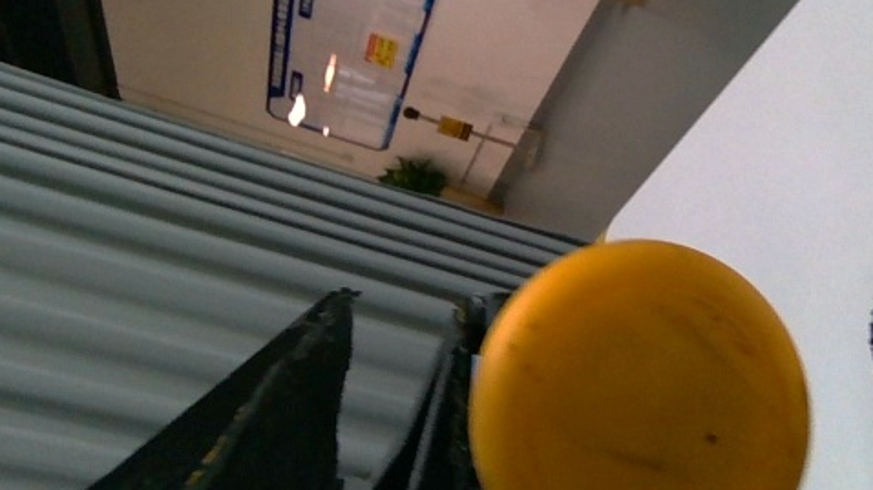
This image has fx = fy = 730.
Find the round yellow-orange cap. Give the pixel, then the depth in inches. column 636, row 406, 3 inches
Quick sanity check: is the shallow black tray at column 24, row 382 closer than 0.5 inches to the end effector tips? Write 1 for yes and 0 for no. Shallow black tray not visible.
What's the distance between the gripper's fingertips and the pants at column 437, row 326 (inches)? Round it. Not in the image.
